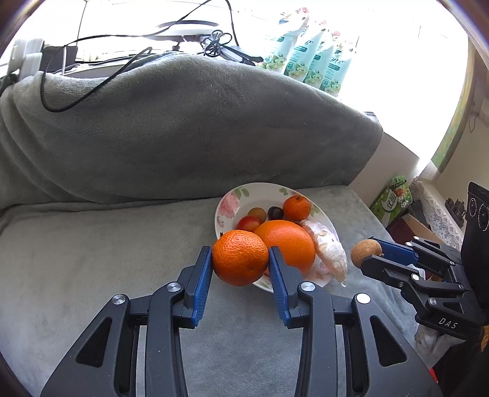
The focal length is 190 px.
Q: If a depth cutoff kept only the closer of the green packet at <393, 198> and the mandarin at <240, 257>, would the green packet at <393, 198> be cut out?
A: Yes.
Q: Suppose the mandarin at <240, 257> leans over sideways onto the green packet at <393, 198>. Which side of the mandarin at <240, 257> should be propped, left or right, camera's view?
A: Right.
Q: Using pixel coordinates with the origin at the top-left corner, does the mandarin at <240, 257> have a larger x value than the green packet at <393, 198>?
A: No.
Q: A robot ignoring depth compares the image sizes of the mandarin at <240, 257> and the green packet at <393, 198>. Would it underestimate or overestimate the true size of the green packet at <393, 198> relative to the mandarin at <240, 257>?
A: Underestimate.
